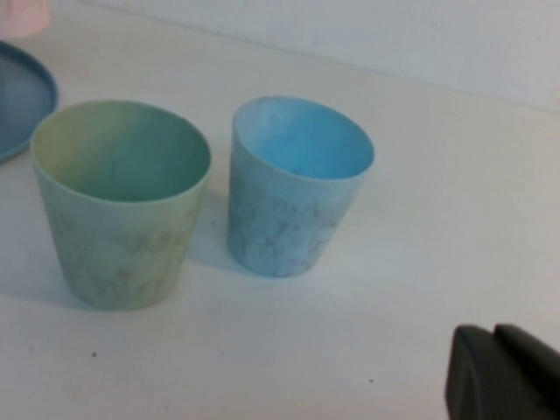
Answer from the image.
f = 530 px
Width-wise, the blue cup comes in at 7.0 cm.
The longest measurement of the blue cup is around 10.6 cm.
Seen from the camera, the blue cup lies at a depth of 25.8 cm.
